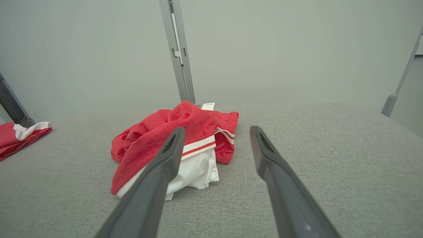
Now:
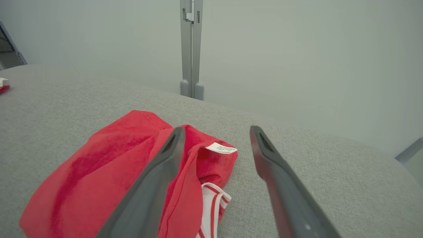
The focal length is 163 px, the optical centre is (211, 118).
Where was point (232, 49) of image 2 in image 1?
[215, 68]
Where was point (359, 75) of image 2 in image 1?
[316, 61]
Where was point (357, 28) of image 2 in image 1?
[301, 30]
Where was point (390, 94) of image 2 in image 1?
[346, 69]
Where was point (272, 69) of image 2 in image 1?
[250, 75]
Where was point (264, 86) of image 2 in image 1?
[249, 90]
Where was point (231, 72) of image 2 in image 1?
[220, 86]
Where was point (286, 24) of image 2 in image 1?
[250, 40]
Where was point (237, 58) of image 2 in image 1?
[221, 74]
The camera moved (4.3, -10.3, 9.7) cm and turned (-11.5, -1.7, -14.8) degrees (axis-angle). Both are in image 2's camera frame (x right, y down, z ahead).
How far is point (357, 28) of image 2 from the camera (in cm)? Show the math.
Same point in image 1: (301, 30)
Lens distortion: too large to triangulate
Depth by eye ≈ 45.2 cm
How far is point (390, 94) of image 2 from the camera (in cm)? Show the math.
Same point in image 1: (346, 69)
Lens distortion: too large to triangulate
Depth by eye ≈ 53.3 cm
